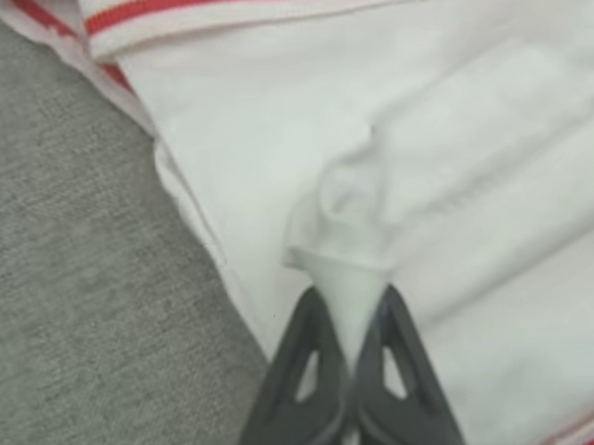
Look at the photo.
[INFO] pixel [206, 77] or pixel [340, 323] nearer camera: pixel [340, 323]
[INFO] pixel [51, 89] or pixel [292, 125] nearer camera: pixel [292, 125]
[INFO] camera depth of pixel [534, 280]: 14 cm
